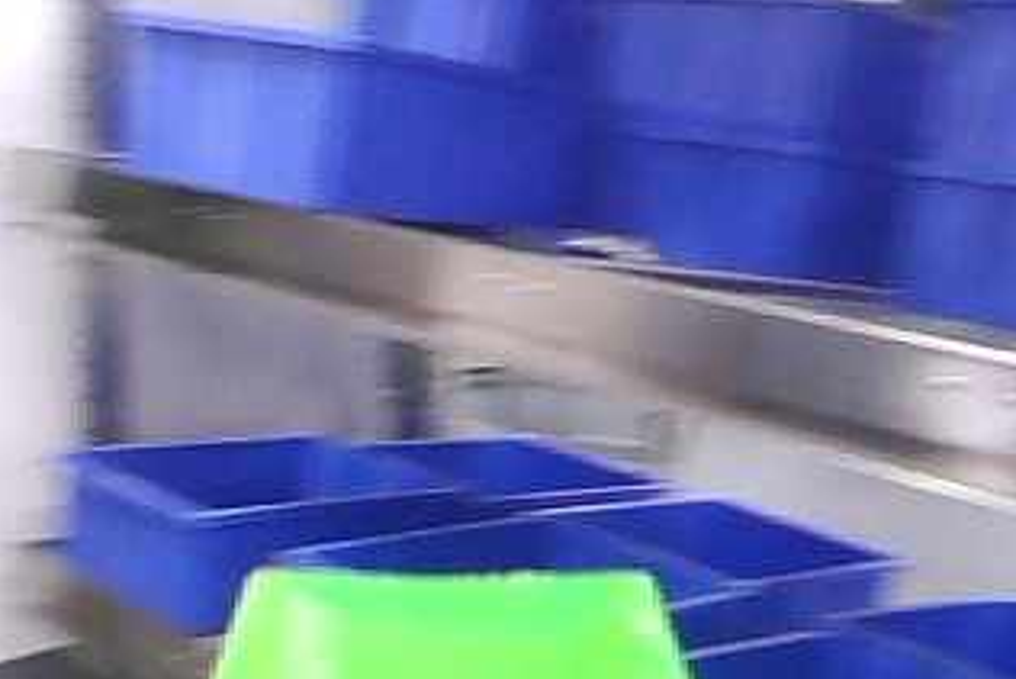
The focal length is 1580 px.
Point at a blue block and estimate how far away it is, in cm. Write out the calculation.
Pixel: (172, 526)
Edge pixels: (65, 546), (447, 523)
Size in pixels = √((447 - 65)² + (546 - 523)²) = 383 px
Physical size ≈ 49.9 cm
Distance from the camera = focal length · physical size / size in pixels = 1580 · 49.9 / 383 = 205.9 cm
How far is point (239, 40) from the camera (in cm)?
166.1
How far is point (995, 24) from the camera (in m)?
1.639
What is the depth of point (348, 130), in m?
1.604
